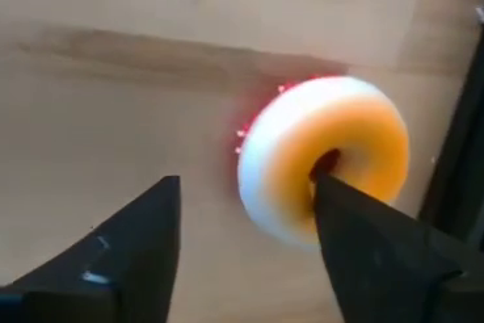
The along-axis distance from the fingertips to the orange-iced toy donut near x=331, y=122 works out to 0.8 cm.
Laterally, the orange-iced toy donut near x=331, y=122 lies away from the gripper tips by 1.9 cm right.
